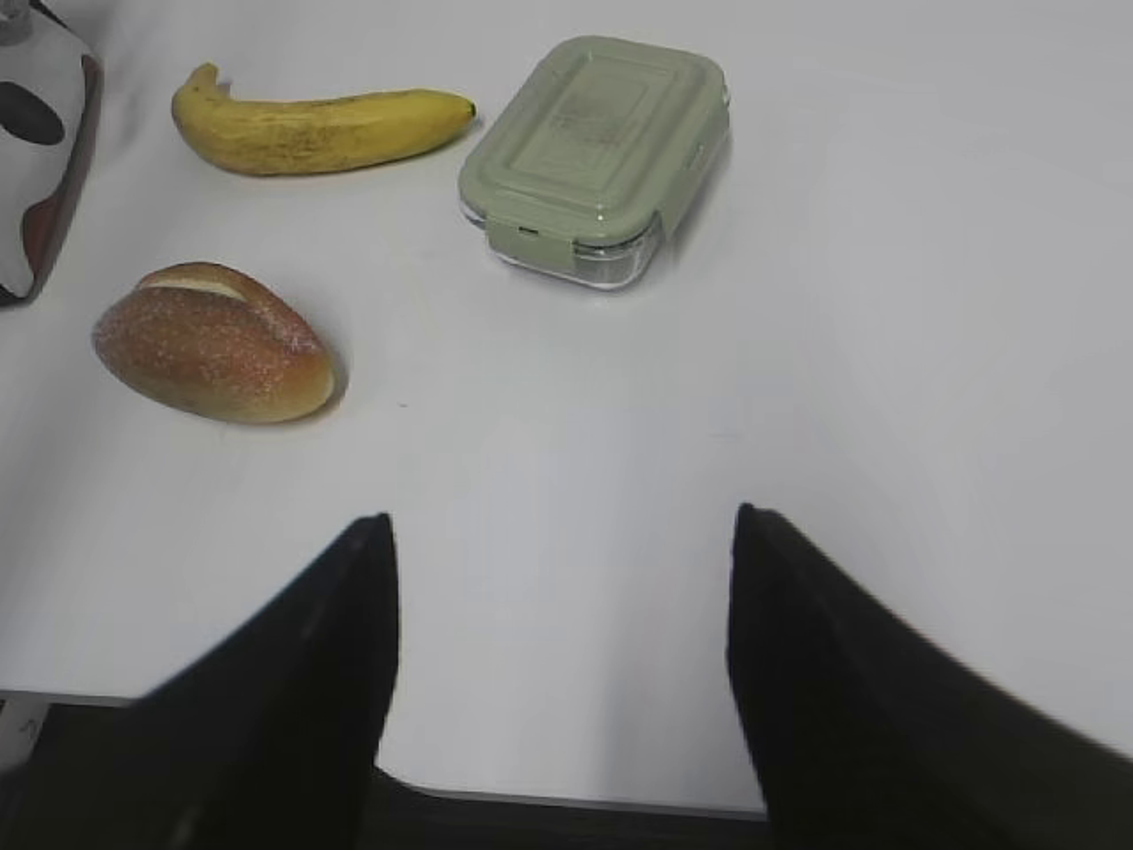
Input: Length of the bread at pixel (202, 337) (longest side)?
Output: 9.8 centimetres
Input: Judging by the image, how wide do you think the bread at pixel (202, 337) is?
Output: 6.5 centimetres
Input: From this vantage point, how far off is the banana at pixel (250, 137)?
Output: 49.2 centimetres
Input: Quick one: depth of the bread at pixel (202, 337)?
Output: 37.5 centimetres
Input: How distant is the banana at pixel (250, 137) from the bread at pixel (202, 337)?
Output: 16.8 centimetres
